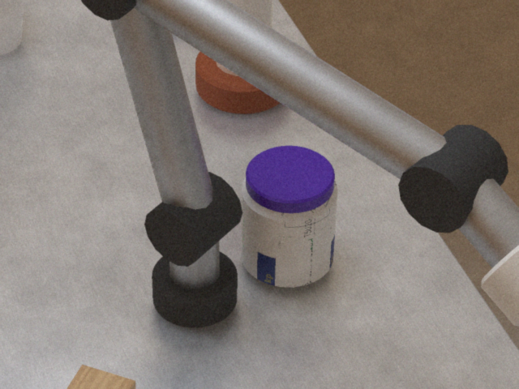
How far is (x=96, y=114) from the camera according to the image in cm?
156.3

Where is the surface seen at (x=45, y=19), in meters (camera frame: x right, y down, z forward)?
(-0.232, -0.191, 1.688)

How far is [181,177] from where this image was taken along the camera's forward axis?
4.124 feet

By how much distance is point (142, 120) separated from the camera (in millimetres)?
1238

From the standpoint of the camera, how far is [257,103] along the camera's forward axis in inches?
61.25

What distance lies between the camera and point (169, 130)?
1.23 metres

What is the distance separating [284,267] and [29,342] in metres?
0.23

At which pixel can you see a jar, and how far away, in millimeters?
[289, 216], 1321 millimeters

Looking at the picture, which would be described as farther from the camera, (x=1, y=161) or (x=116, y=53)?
(x=116, y=53)

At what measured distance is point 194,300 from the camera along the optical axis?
1.32 meters

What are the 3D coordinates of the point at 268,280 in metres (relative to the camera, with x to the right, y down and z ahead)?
(0.008, 0.076, 1.372)

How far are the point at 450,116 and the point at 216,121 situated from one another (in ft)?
4.57

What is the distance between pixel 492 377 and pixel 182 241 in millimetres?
284

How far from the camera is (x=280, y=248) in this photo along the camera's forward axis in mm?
1342

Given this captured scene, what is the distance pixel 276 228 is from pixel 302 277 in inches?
2.47

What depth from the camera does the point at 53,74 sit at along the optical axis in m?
1.61

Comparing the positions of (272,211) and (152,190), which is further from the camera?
(152,190)

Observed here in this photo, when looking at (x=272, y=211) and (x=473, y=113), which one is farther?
(x=473, y=113)
